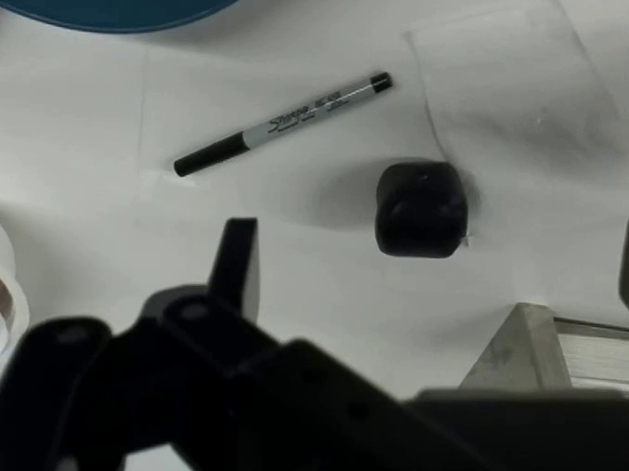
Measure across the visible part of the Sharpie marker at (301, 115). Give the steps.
Physical span ≈ 14.0 cm
Edges: (173, 170), (391, 78)
Span in pixels = √((391 - 173)² + (170 - 78)²) = 237 px
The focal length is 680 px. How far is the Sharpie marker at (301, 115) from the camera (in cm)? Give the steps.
Depth = focal length × physical span / span in pixels = 680 × 14.0 / 237 = 40.2 cm
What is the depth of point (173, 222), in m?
0.445
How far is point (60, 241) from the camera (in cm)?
45.8
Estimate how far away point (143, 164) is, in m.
0.412
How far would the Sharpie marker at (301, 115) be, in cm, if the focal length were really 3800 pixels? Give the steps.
Depth = focal length × physical span / span in pixels = 3800 × 14.0 / 237 = 224.5 cm
